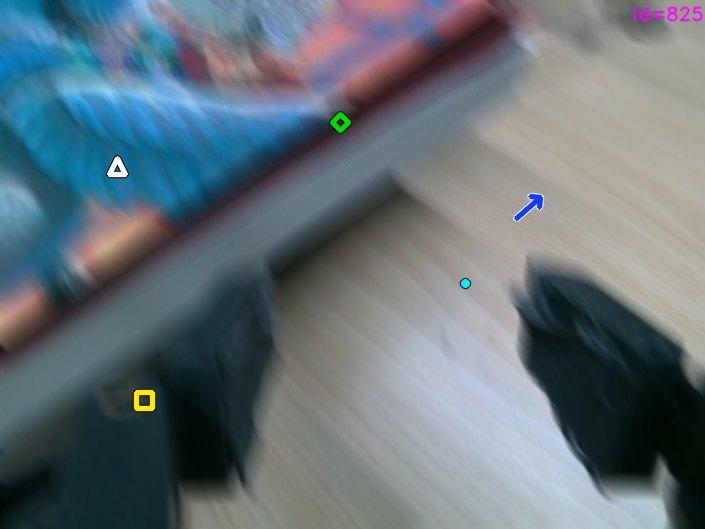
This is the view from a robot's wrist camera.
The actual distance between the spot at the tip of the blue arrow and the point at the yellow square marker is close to 0.197 meters.
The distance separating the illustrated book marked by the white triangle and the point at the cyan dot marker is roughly 0.128 meters.
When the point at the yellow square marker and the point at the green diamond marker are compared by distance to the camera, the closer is the point at the yellow square marker.
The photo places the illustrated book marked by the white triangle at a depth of 0.106 meters.
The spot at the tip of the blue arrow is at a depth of 0.217 meters.
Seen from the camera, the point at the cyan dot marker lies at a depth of 0.186 meters.
